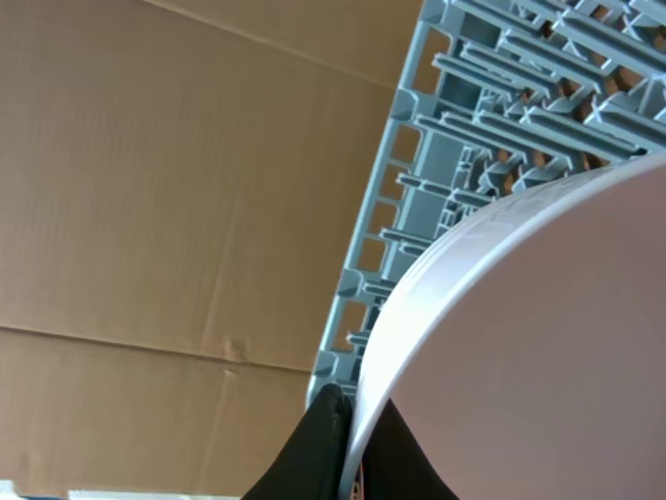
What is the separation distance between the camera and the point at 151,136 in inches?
19.62

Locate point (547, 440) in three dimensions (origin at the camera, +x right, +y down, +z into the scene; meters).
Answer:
(0.057, 0.051, 0.117)

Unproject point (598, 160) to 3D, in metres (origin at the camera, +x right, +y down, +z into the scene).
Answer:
(0.180, -0.060, 0.294)

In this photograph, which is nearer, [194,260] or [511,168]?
[511,168]

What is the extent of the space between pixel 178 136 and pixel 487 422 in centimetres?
47.4

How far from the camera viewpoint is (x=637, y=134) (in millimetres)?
200

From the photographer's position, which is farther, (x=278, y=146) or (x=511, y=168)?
(x=278, y=146)

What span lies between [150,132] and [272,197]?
149 mm

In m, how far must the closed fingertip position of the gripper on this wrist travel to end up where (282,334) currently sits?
0.504

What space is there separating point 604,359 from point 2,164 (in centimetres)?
55.9

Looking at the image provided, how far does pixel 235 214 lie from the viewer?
0.538 m

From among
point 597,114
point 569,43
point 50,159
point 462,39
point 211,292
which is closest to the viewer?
point 597,114

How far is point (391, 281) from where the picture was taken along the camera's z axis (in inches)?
18.83

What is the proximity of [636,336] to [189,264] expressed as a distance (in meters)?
0.497

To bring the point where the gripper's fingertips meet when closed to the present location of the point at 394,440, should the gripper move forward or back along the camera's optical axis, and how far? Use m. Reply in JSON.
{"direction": "back", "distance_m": 0.027}

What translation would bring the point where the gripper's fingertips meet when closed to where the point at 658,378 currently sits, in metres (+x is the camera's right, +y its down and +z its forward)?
(0.082, 0.000, 0.018)

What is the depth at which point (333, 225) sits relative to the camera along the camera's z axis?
22.30 inches

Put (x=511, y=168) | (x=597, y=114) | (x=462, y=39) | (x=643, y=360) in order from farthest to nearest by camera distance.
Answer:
(x=462, y=39) > (x=511, y=168) > (x=597, y=114) > (x=643, y=360)

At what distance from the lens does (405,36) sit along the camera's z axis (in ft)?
1.731

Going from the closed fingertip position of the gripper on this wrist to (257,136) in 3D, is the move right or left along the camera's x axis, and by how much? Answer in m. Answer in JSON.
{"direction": "left", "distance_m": 0.090}

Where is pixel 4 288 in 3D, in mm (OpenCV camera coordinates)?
(-358, 42, 505)

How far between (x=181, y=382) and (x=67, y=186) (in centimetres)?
26.6

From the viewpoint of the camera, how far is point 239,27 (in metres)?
0.489

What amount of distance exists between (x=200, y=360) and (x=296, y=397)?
0.455ft

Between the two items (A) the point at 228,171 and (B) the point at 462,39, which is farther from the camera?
(A) the point at 228,171

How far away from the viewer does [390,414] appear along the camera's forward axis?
78 mm

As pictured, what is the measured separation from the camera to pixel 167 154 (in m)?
0.507
